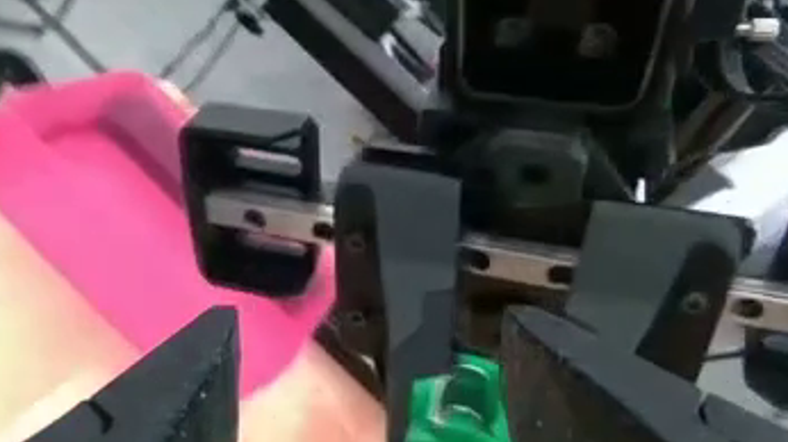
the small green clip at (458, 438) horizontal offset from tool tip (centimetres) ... 1.6 right
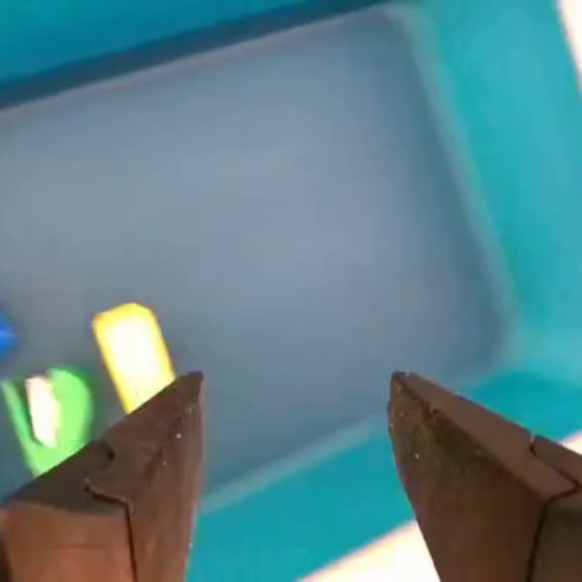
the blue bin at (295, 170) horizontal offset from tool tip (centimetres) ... 1.1 right
